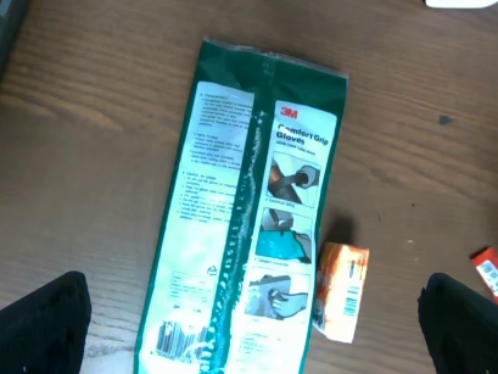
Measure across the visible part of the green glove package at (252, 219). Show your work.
Physical span ≈ 12.8 cm
Edges: (168, 205), (317, 231)
Apparent span = sqrt((317 - 168)^2 + (231 - 205)^2) = 151 px
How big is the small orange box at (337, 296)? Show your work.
Physical span ≈ 7.5 cm
Edges: (331, 339), (346, 245)
Apparent span = sqrt((346 - 331)^2 + (339 - 245)^2) = 95 px
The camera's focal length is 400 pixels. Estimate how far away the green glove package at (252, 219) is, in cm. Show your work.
Distance = focal length * physical span / apparent span = 400 * 12.8 / 151 = 33.9 cm
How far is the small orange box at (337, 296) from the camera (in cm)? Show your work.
Distance = focal length * physical span / apparent span = 400 * 7.5 / 95 = 31.6 cm
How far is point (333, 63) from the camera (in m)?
0.405
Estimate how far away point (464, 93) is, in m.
0.419
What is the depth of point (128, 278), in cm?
34.7
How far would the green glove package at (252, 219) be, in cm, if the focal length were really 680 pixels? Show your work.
Distance = focal length * physical span / apparent span = 680 * 12.8 / 151 = 57.6 cm
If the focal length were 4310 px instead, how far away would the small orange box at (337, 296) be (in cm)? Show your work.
Distance = focal length * physical span / apparent span = 4310 * 7.5 / 95 = 340.3 cm
